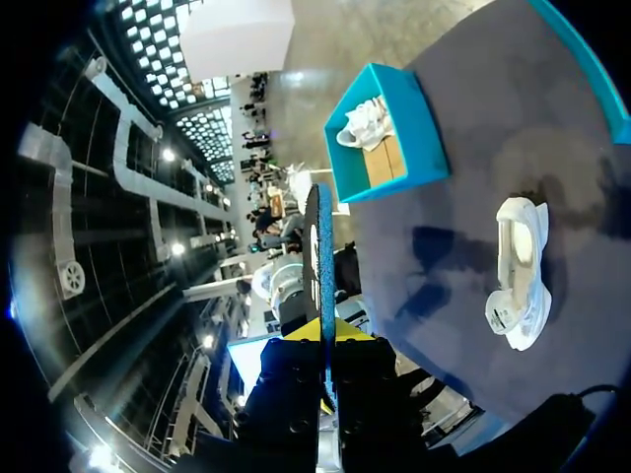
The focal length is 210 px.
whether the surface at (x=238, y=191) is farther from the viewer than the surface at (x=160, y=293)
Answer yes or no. yes
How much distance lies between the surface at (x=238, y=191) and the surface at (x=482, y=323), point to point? around 25.8 ft
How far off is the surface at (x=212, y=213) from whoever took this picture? around 23.1 ft
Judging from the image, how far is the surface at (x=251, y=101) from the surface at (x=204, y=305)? around 24.6 ft
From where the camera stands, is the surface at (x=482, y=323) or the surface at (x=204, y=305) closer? the surface at (x=482, y=323)
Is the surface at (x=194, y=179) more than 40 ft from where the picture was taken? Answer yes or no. no
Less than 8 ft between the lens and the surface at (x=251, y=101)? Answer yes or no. no
